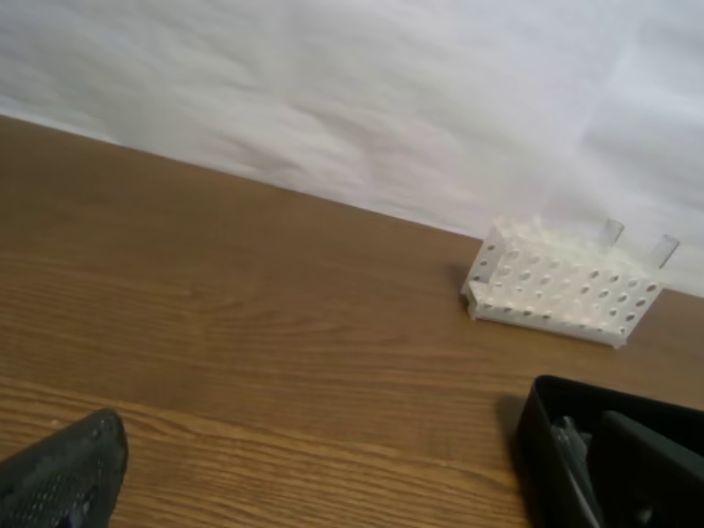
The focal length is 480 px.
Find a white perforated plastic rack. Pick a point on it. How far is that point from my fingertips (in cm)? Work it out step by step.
Where the fingertips would meet: pixel (354, 441), depth ≈ 9.6 cm
White perforated plastic rack: pixel (555, 283), depth ≈ 47.0 cm
Ahead = object depth - fingertip depth = 47.0 - 9.6 = 37.4 cm
Right of the fingertips ≈ 20.0 cm
Down from the fingertips ≈ -1.7 cm
Total distance = √(ahead² + right² + down²) = √(37.4² + 20.0² + (-1.7)²) = 42.4 cm
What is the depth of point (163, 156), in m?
0.612
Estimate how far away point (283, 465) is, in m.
0.285
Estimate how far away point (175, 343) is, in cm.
34.5
